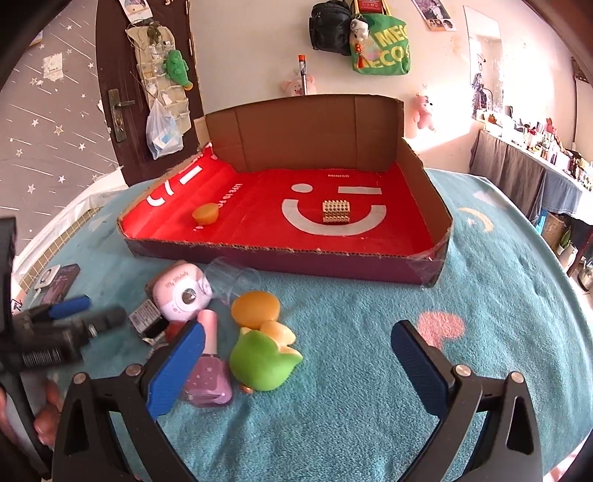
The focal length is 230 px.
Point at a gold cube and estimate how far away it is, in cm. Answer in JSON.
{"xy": [335, 211], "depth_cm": 24.7}
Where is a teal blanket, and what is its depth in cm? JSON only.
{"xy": [370, 333], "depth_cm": 15.8}
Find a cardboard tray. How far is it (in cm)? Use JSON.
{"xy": [281, 256], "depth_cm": 18.3}
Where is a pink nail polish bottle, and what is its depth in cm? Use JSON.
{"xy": [207, 366], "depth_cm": 13.1}
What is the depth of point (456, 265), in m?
0.20
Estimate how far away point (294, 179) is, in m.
0.37
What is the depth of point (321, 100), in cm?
30.3
